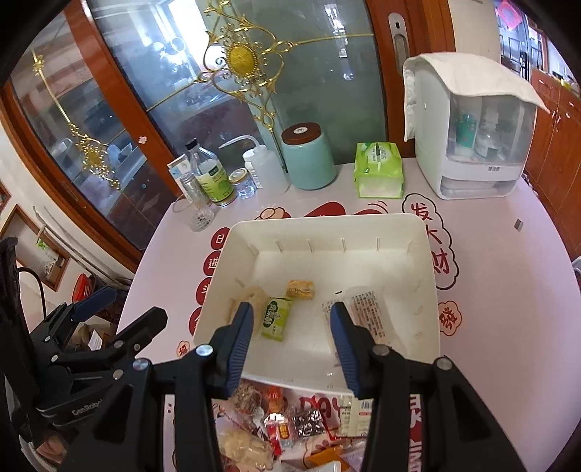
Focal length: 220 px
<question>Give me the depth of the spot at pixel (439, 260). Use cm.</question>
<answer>32.3 centimeters</answer>
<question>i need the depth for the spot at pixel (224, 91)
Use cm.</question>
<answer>40.9 centimeters</answer>
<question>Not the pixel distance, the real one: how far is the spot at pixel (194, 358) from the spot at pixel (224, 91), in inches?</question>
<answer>21.6 inches</answer>
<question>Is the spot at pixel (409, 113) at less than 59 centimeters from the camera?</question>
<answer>yes</answer>
